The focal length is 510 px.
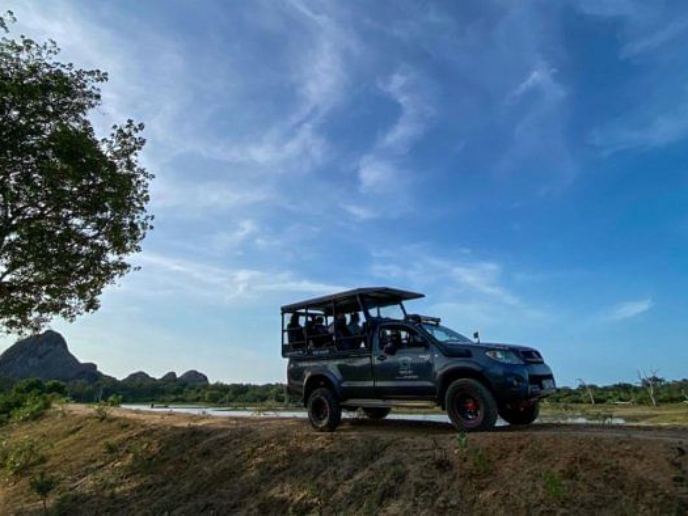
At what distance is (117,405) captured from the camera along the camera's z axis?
2801cm

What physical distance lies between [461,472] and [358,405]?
4.40 m

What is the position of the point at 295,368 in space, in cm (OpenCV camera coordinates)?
(-135, 306, 1409)

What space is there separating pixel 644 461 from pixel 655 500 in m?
0.88

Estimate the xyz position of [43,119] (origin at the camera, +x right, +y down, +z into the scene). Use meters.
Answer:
(-10.35, -4.76, 17.18)

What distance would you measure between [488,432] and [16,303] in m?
18.5

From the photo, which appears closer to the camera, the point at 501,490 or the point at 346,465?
the point at 501,490

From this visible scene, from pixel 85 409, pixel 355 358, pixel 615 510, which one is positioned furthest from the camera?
pixel 85 409

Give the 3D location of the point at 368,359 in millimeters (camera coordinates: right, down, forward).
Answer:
(586, 2446, 12346)

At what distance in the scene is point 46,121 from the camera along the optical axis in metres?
17.3

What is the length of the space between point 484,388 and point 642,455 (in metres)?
3.05

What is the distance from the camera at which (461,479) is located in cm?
823

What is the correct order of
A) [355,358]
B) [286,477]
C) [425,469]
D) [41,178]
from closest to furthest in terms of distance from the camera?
[425,469]
[286,477]
[355,358]
[41,178]

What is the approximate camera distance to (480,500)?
765 cm

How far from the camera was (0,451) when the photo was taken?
2264 centimetres

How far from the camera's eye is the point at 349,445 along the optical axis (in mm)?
10734

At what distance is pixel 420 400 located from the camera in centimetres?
1116

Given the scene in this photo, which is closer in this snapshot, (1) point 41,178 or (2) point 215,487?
(2) point 215,487

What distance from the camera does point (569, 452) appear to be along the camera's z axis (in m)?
7.93

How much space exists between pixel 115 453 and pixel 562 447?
1474cm

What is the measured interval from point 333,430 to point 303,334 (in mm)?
2745

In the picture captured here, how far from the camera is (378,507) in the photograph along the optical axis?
8.48 meters

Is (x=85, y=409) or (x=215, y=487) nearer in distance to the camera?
(x=215, y=487)
